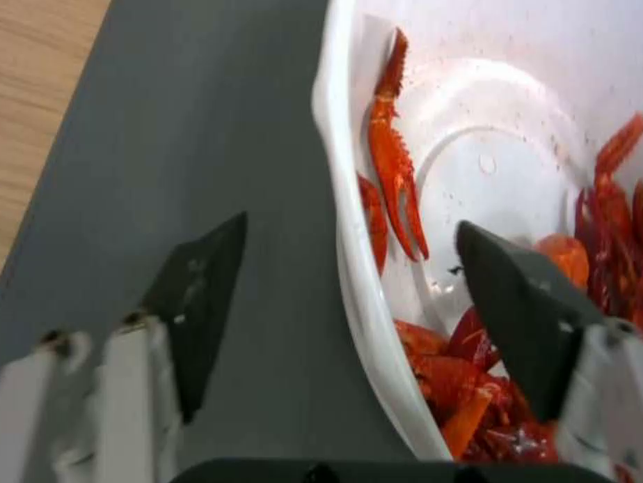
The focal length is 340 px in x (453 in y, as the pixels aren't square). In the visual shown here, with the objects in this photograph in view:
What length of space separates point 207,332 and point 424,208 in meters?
0.127

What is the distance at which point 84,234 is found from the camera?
0.167 meters

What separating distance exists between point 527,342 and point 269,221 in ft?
0.428

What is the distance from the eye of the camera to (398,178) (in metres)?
0.167

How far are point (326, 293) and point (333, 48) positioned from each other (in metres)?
0.106

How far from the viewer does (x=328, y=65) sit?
0.318ft

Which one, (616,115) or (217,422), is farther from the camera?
(616,115)

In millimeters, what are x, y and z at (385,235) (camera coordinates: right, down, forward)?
(32, -2, 166)

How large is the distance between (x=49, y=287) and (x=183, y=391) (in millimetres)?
114

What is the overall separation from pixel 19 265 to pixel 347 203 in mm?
164

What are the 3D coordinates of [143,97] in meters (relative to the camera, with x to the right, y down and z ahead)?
(-0.101, -0.062, 0.192)

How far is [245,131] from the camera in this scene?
19.9 centimetres

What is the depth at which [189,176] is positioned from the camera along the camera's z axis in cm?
18.5

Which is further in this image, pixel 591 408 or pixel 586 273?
pixel 586 273

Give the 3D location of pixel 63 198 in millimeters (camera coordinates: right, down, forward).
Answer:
(-129, -16, 169)

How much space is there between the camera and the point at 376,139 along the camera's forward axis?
172 millimetres

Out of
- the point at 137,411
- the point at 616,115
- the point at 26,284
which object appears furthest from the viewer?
the point at 616,115

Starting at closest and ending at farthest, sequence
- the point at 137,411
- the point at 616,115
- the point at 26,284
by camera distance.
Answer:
the point at 137,411 < the point at 26,284 < the point at 616,115

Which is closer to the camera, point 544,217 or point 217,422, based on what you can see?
point 217,422

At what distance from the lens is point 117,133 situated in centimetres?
18.3

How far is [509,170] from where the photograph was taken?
0.197 meters

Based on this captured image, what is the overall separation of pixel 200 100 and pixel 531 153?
199 mm

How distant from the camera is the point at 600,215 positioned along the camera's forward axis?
7.20 inches
